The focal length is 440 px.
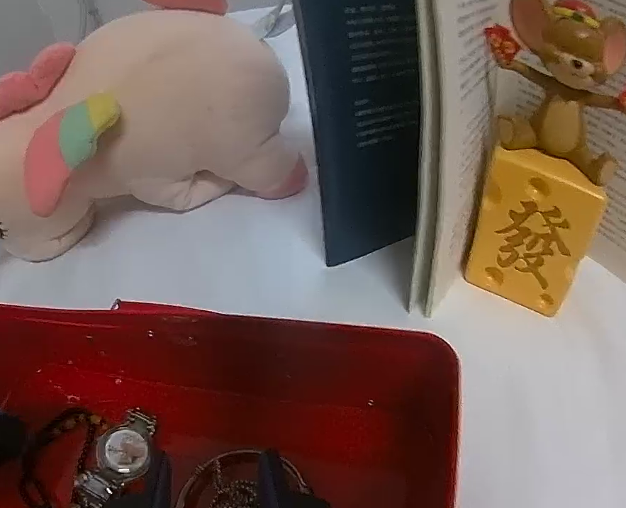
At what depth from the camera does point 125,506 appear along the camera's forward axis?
0.257 feet

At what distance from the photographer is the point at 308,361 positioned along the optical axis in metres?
0.18

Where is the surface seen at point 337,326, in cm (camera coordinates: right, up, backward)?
(0.9, -2.6, -15.7)

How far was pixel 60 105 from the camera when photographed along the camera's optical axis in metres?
0.25

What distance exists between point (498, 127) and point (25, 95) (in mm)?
292

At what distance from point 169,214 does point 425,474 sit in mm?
271

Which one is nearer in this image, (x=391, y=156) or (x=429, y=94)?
(x=429, y=94)

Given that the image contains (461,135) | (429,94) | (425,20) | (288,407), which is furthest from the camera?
(288,407)

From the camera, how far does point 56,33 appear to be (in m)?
1.39

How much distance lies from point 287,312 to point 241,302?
0.03 m

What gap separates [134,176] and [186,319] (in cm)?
15.9

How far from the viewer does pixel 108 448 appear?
0.595ft

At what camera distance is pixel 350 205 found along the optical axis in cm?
24.5

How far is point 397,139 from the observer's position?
0.23 metres

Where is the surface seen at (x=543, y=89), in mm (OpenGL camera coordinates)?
(118, 87, -187)

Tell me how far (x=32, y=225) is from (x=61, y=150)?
0.272ft

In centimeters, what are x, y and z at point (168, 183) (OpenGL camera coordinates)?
(-10.2, 5.4, -30.5)

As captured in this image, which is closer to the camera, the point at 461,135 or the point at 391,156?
the point at 461,135

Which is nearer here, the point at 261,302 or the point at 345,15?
the point at 345,15

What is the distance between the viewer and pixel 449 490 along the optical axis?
111 mm

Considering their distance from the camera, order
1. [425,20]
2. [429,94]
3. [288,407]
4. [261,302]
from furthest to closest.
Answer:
1. [261,302]
2. [288,407]
3. [429,94]
4. [425,20]

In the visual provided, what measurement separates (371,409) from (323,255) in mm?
114

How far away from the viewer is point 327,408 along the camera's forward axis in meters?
0.20
